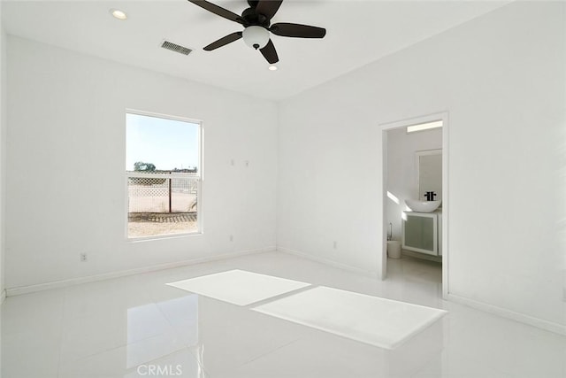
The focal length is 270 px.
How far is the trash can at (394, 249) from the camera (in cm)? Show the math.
Opposite edges: (393, 240), (393, 259)
True size ≈ 34.7 cm
Size in the image = 259 − 240 = 19 px
Depth = focal length × true size ÷ size in the image = 270 × 34.7 ÷ 19 = 493.1 cm
